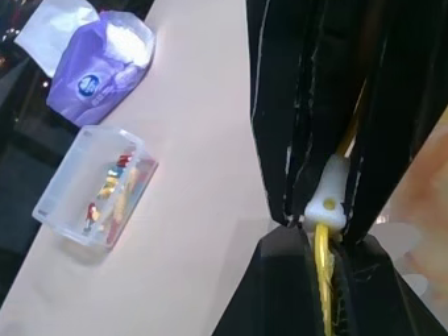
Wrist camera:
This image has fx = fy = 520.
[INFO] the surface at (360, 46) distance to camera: 6.9 centimeters
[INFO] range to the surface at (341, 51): 6.9 centimeters
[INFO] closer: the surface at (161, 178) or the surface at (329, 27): The surface at (329, 27)
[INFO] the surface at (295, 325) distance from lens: 6.3 centimeters
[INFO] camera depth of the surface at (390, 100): 6.9 centimeters
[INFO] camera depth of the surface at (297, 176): 7.9 centimeters
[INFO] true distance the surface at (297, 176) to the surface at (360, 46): 2.1 centimeters
